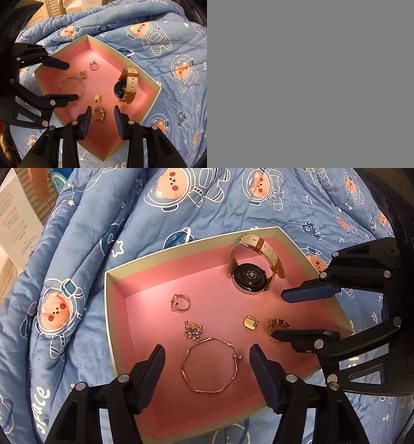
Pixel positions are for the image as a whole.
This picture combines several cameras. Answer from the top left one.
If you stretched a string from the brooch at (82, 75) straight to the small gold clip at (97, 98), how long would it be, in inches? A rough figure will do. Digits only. 2
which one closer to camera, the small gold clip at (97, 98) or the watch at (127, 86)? watch
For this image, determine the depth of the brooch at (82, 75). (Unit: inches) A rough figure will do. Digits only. 6
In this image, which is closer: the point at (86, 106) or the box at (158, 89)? box at (158, 89)
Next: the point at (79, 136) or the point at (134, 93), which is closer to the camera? point at (79, 136)
